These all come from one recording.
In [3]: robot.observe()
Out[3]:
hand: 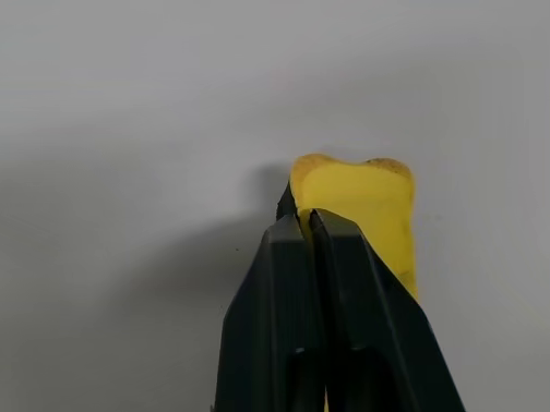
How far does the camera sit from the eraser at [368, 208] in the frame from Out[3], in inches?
4.6 inches.

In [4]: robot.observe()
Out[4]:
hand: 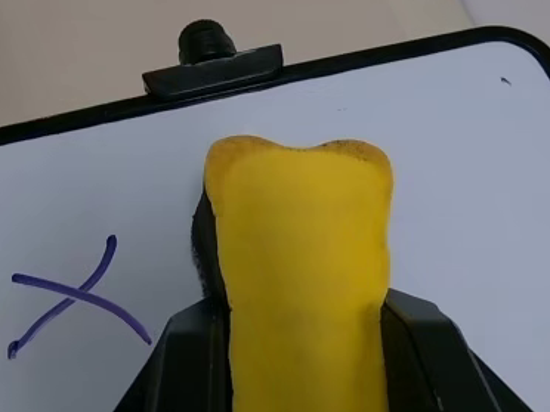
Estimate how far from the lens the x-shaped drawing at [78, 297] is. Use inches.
4.3 inches.

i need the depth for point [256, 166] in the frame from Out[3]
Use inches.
5.3 inches.

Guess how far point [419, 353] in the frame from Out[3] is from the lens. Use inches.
2.5 inches.

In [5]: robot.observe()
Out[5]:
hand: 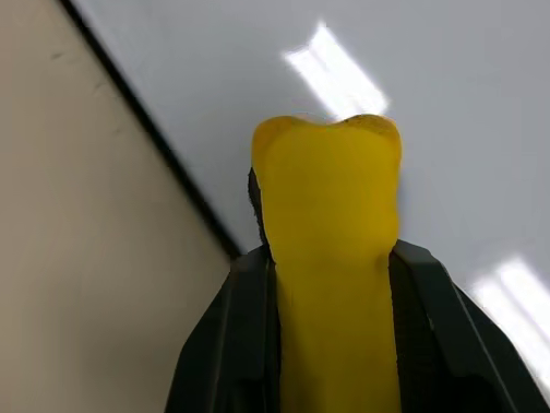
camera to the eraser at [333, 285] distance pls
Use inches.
3.4 inches.

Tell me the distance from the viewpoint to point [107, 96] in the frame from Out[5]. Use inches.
4.9 inches.

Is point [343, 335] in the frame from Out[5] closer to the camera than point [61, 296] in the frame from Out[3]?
Yes.

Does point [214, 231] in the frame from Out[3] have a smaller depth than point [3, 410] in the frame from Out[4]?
No.

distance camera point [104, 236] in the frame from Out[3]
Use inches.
4.6 inches.

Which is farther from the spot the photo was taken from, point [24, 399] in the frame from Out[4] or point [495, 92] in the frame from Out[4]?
Point [495, 92] in the frame from Out[4].

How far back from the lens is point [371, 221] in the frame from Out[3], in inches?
4.5 inches.

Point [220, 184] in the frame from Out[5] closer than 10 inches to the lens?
Yes.

